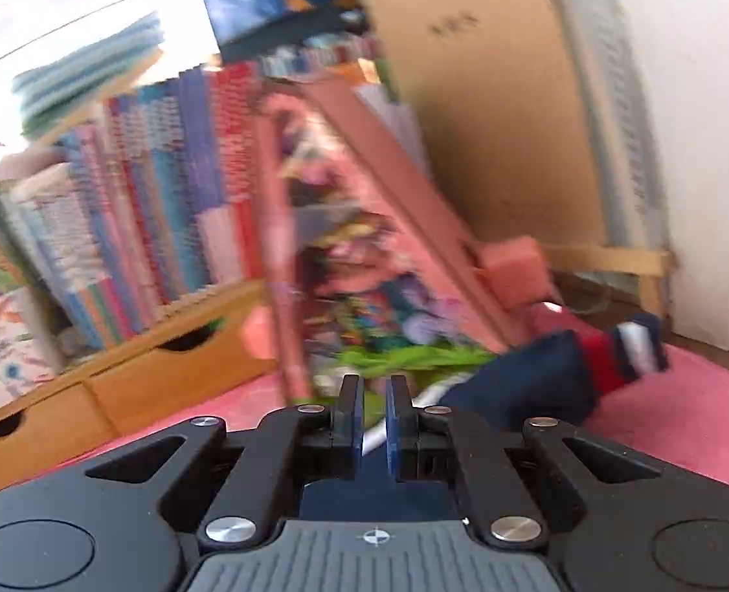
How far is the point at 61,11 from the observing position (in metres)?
0.461

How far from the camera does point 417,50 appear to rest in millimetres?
359

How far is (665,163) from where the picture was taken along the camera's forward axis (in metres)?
0.248

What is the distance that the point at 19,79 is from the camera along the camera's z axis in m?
0.385

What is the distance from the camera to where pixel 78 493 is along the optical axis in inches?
2.34

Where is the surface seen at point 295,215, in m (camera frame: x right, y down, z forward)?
(-0.039, -0.046, 0.273)

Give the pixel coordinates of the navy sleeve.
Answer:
(533, 377)

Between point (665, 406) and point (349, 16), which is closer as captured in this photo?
point (665, 406)

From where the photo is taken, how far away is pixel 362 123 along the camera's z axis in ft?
0.887

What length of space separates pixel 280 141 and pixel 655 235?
0.778 feet

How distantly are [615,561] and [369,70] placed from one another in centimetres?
42.2

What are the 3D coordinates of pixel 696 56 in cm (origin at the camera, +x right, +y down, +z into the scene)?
(18.5, -13.1, 19.8)

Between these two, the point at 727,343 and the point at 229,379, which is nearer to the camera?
the point at 727,343

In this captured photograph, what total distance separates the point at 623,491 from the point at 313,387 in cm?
27.1

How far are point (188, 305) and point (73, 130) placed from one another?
20.6 cm

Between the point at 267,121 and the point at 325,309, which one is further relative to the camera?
the point at 325,309

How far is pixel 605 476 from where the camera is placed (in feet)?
0.232

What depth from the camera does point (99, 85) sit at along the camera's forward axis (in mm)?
408
